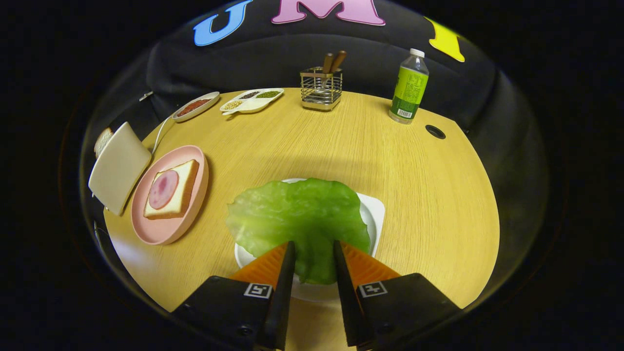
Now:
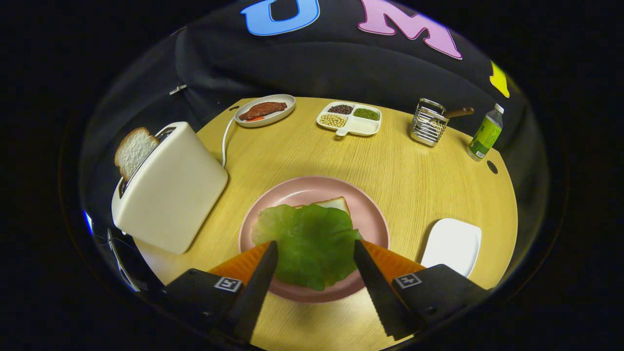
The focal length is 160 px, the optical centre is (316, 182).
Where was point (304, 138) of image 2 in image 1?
[207, 124]
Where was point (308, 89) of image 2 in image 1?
[237, 84]
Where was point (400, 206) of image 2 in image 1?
[244, 168]
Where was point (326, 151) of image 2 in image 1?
[213, 130]
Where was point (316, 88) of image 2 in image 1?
[243, 81]
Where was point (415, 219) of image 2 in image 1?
[255, 180]
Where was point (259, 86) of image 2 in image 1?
[203, 87]
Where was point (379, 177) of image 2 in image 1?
[239, 144]
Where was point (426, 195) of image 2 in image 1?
[284, 155]
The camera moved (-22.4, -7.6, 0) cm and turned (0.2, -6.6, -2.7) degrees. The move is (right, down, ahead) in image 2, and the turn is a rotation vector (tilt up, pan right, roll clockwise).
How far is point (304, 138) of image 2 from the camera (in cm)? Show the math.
Match in image 1: (207, 124)
Lens distortion: too large to triangulate
Depth ≈ 37.2 cm
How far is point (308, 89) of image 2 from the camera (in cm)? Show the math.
Match in image 1: (237, 84)
Lens distortion: too large to triangulate
Depth ≈ 53.7 cm
